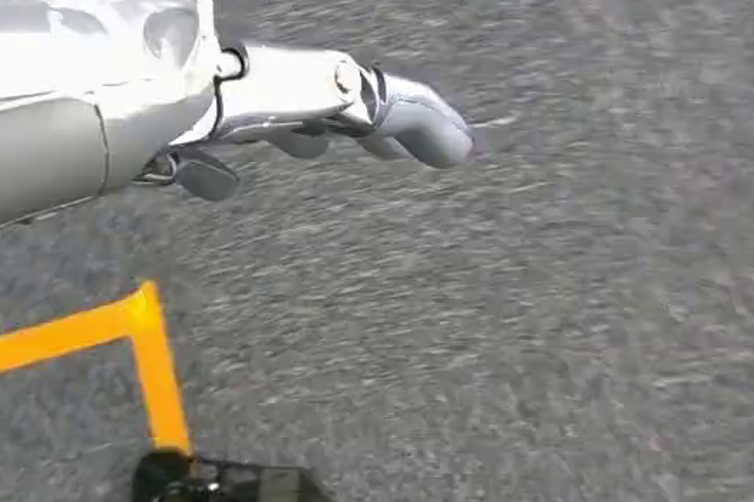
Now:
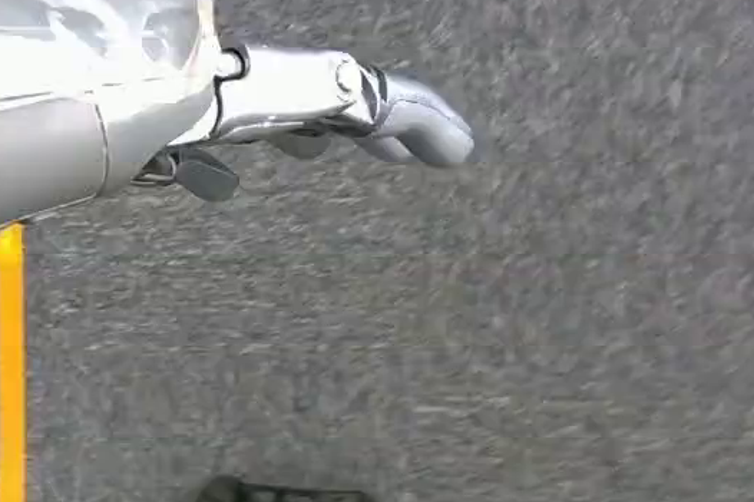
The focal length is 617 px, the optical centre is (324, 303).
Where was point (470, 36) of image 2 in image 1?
[397, 54]
